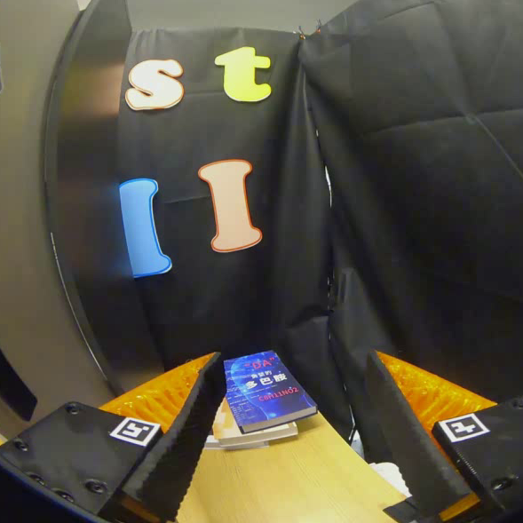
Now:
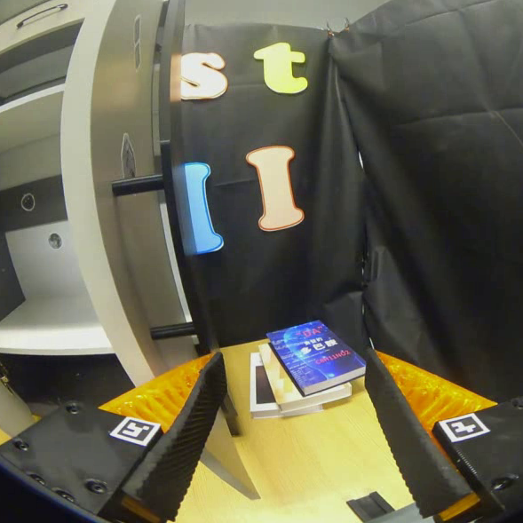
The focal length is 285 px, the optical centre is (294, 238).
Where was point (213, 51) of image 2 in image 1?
[171, 57]
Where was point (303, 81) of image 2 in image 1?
[266, 88]
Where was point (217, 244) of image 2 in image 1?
[165, 266]
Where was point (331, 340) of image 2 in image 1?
[281, 374]
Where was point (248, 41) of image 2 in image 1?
[210, 46]
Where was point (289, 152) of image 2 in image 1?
[246, 166]
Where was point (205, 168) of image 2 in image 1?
[153, 184]
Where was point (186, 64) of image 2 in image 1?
[140, 72]
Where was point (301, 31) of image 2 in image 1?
[269, 34]
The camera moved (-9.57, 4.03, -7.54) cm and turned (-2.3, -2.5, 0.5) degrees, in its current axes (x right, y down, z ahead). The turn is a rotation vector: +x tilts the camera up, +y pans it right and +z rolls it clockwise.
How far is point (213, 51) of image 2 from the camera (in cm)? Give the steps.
Same point in image 1: (171, 57)
Lens distortion: too large to triangulate
Depth by eye ≈ 78.1 cm
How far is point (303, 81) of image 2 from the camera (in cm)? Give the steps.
Same point in image 1: (266, 88)
Lens distortion: too large to triangulate
Depth by eye ≈ 92.8 cm
